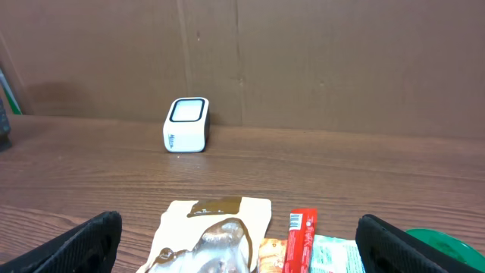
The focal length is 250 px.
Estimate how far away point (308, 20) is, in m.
0.51
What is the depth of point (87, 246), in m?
0.07
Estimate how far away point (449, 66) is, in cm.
48.1
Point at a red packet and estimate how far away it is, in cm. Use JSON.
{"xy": [301, 215], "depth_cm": 29.8}
